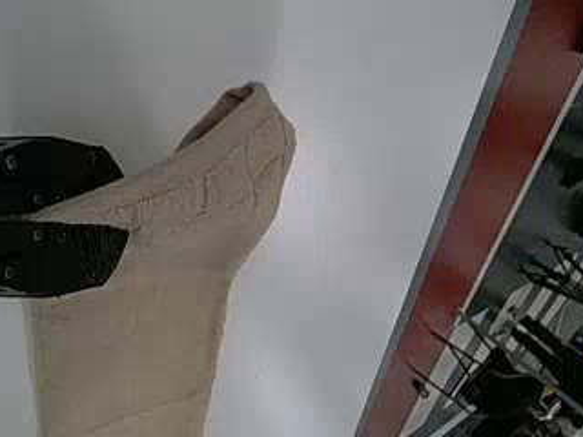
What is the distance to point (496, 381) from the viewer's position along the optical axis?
3092 mm

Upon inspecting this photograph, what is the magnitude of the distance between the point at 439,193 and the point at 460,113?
11.6 cm

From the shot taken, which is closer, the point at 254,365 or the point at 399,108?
the point at 399,108

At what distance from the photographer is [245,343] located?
18.52 inches

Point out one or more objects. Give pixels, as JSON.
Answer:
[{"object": "towel", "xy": [150, 319]}]

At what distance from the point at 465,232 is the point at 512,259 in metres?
1.11

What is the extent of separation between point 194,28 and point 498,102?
221.0 cm

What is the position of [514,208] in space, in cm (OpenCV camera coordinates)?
(157.8, -7.1, 291.0)

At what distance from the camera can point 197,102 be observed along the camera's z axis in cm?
27.7

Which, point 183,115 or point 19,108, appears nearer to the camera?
point 19,108

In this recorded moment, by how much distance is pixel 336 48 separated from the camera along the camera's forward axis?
323 mm

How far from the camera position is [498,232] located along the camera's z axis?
2.99 meters

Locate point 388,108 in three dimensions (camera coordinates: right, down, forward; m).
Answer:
(0.095, -0.109, 0.398)

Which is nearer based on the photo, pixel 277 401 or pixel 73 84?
pixel 73 84

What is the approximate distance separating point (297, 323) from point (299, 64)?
0.33 meters

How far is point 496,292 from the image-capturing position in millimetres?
3665

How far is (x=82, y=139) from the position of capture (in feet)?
0.80

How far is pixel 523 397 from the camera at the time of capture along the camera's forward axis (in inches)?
123.48
